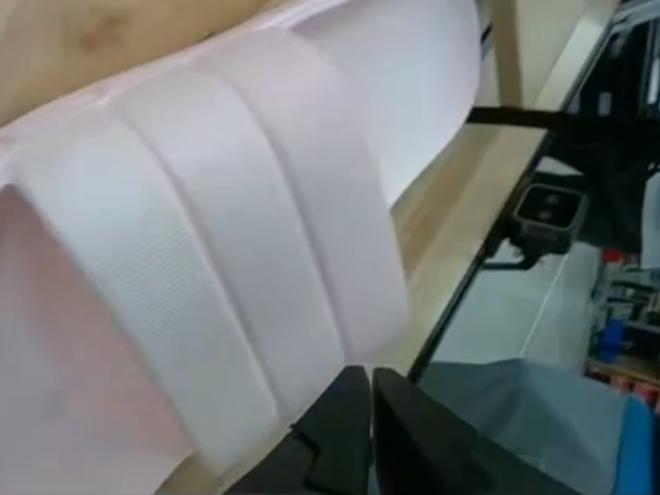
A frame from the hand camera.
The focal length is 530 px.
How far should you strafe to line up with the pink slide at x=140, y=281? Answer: Estimate: 0.047 m to the left.
